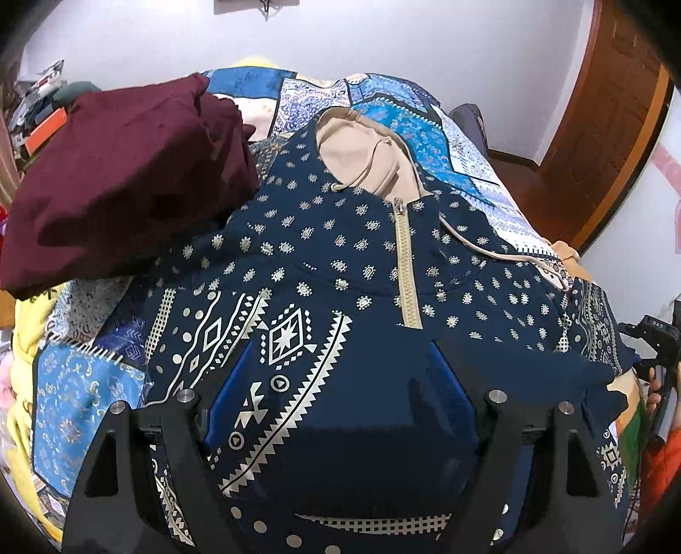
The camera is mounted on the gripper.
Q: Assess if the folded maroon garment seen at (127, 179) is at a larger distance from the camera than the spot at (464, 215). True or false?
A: false
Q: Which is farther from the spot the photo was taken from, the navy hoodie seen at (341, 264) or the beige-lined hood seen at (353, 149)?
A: beige-lined hood
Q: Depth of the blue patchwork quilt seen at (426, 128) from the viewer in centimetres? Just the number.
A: 47
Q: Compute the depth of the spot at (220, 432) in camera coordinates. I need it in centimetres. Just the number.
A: 6
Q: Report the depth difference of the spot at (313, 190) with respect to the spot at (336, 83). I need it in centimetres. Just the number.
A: -30
